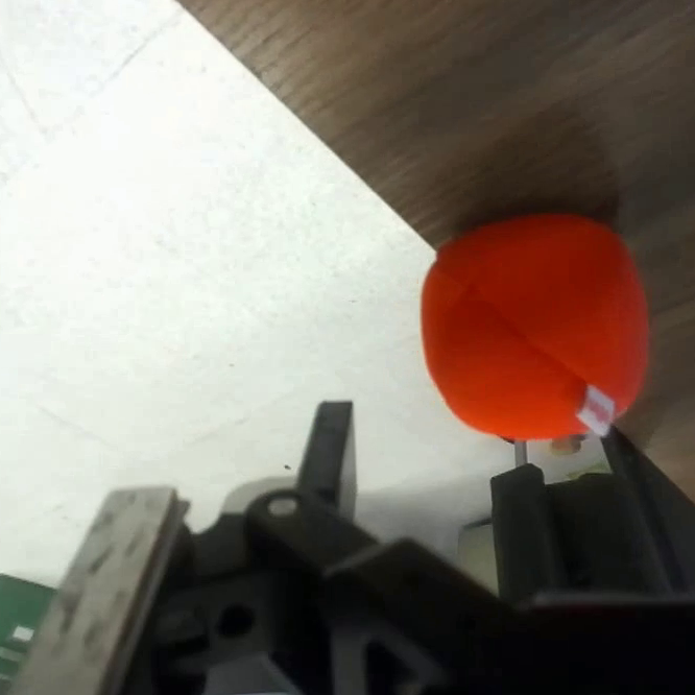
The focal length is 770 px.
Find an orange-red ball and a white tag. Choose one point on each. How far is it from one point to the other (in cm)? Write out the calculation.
Orange-red ball: pixel (529, 321), depth ≈ 15.3 cm
White tag: pixel (598, 408), depth ≈ 15.7 cm
Difference in the image plane ≈ 2.3 cm
Depth difference = 15.7 - 15.3 = 0.4 cm
Straight-line distance = √(difference in the image plane² + depth difference²) = √(2.3² + 0.4²) = 2.3 cm
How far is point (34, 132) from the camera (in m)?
1.09
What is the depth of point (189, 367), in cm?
147.5
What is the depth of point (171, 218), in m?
1.19
